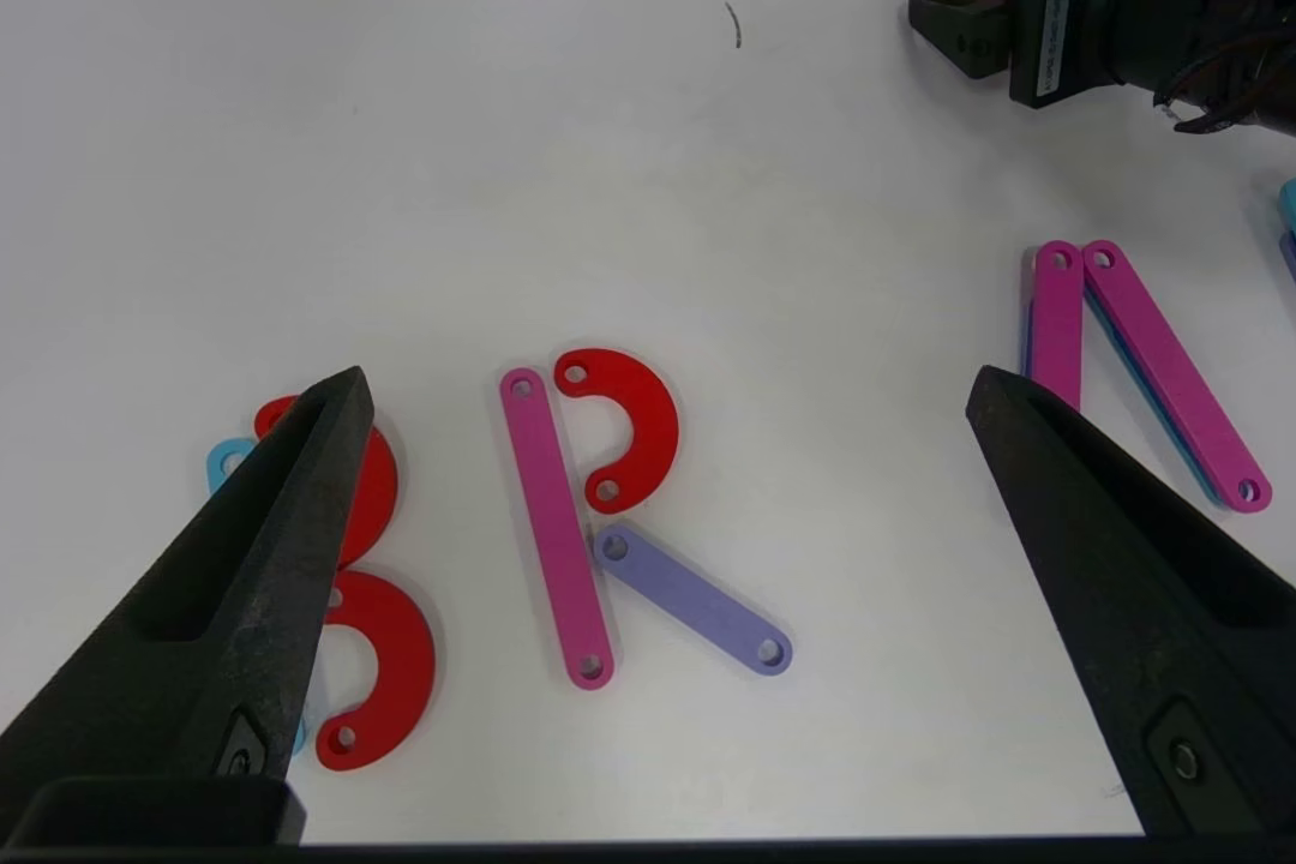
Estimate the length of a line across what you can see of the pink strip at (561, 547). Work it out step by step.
Actual span ≈ 13.0 cm
Edges: (519, 368), (595, 688)
Span in pixels = √((595 - 519)² + (688 - 368)²) = 329 px
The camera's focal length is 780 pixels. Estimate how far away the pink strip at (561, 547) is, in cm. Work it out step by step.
Depth = focal length × actual span / span in pixels = 780 × 13.0 / 329 = 30.8 cm
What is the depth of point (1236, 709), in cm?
7.0
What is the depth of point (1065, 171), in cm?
36.4
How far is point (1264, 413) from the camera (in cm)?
33.6
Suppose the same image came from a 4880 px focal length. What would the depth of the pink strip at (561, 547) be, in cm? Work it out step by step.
Depth = focal length × actual span / span in pixels = 4880 × 13.0 / 329 = 192.8 cm
